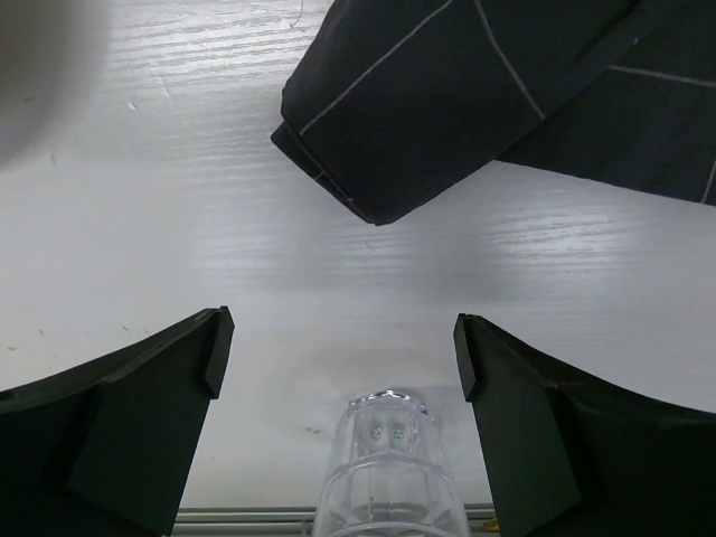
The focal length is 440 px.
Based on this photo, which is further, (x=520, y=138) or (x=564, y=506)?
(x=520, y=138)

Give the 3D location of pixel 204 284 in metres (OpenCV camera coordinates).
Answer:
(-0.083, 0.006, 0.236)

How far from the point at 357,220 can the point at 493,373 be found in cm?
11.7

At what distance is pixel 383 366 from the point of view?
0.261 meters

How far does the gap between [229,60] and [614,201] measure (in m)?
0.183

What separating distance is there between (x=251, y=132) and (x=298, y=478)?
24.3cm

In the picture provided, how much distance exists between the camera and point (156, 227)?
0.220 metres

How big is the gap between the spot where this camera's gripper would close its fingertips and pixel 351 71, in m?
0.087

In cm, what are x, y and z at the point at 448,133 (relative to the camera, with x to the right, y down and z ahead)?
(3.6, -5.5, 17.5)

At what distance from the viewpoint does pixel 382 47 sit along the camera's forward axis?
149 mm

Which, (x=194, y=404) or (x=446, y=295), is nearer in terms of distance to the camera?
(x=194, y=404)

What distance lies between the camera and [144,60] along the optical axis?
181mm

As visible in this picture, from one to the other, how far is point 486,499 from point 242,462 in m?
0.180

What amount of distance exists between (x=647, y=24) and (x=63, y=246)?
0.280 meters

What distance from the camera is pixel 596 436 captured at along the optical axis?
0.066 m

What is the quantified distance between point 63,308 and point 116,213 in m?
0.075

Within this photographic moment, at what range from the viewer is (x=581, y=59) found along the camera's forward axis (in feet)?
0.540

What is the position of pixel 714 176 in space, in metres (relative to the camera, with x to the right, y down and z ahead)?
(0.155, -0.042, 0.189)

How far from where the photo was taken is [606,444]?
6.3 centimetres

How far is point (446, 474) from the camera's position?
0.233m

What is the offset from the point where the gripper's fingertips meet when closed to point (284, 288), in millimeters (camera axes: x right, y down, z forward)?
(-33, -8, 86)

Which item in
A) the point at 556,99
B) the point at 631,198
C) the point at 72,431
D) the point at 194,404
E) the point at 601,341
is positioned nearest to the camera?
the point at 72,431

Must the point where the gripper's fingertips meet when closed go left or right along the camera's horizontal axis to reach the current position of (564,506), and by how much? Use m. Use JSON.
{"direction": "right", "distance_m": 0.042}

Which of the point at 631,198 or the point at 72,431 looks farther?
the point at 631,198

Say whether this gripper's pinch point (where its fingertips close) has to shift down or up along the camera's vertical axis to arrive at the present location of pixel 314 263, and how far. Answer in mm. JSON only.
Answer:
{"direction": "up", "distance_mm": 21}

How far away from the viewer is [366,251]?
0.222 m

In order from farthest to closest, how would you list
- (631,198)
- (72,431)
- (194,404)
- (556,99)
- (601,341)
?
(601,341) > (631,198) > (556,99) > (194,404) > (72,431)
